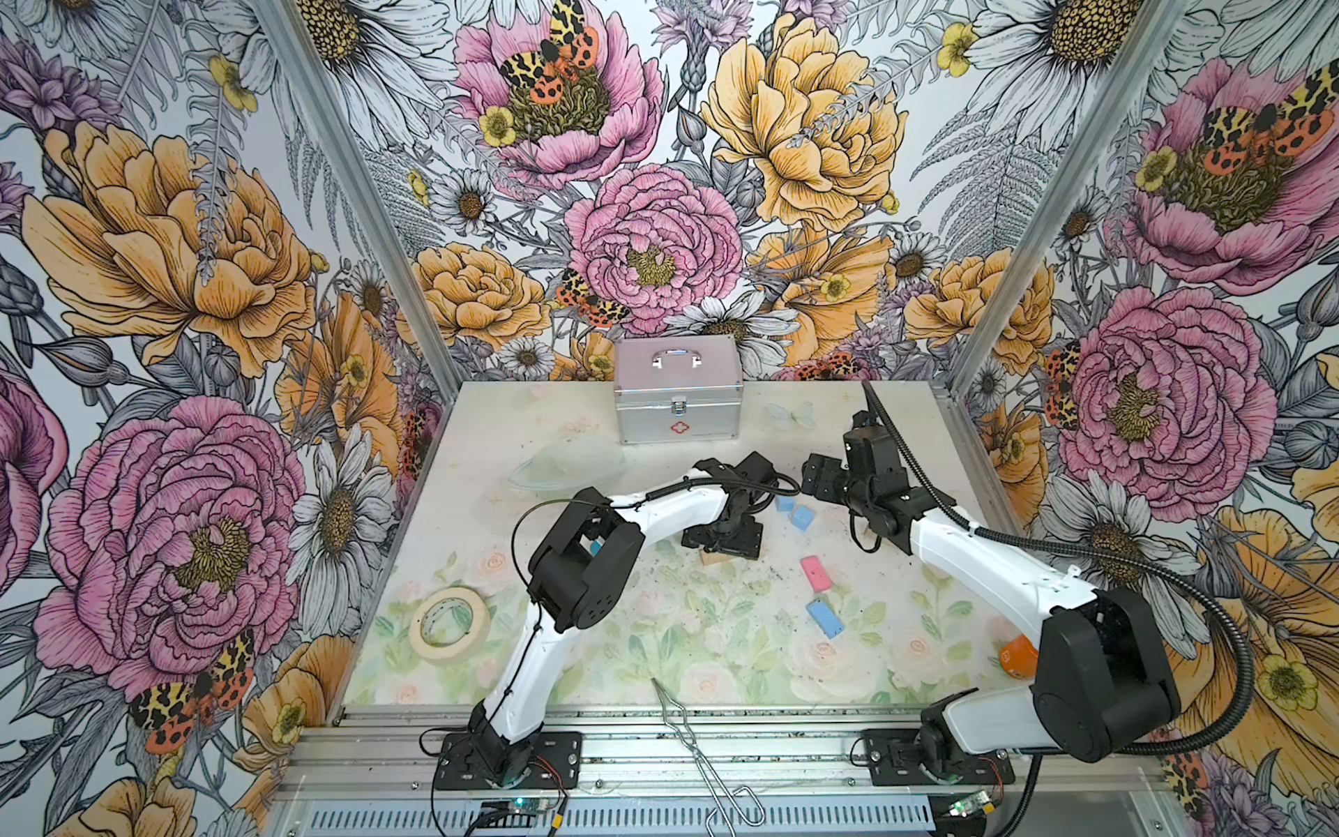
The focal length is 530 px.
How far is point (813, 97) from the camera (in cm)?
82.1
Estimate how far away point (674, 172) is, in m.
0.90
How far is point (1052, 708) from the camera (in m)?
0.47
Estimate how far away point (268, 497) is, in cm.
71.7
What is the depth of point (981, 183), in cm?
92.3
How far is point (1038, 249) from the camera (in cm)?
98.0
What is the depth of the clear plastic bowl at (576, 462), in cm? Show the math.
Opposite edges: (519, 462), (634, 462)
True size: about 23.6 cm
Apparent size = 634 - 519 = 115 px
Depth = focal length * true size / apparent size = 530 * 23.6 / 115 = 108.8 cm
